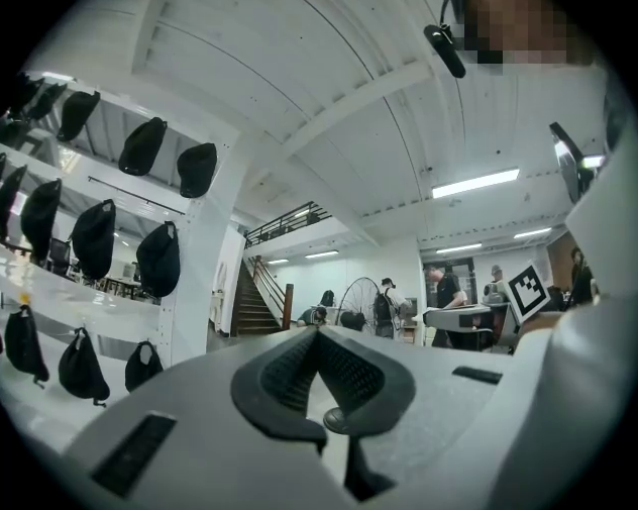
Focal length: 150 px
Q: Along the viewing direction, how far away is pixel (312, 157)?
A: Around 176 cm.
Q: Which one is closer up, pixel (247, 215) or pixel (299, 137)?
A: Pixel (299, 137).
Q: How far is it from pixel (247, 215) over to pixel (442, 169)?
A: Around 800 cm.
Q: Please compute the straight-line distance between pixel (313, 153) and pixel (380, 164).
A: Around 90 cm.
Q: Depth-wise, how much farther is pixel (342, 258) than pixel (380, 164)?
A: Around 298 cm.
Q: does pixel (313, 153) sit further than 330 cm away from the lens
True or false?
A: False.
